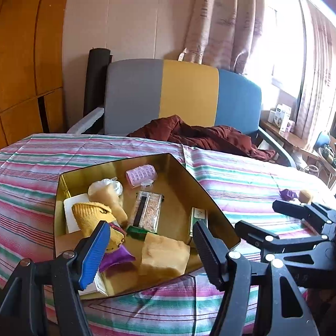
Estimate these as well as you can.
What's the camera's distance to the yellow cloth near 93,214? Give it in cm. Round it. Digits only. 18
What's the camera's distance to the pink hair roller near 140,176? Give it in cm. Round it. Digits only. 36
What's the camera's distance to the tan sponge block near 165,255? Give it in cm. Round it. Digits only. 20
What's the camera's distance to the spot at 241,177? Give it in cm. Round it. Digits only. 46
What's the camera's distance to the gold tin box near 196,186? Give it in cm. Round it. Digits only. 33
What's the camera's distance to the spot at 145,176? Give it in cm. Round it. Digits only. 36
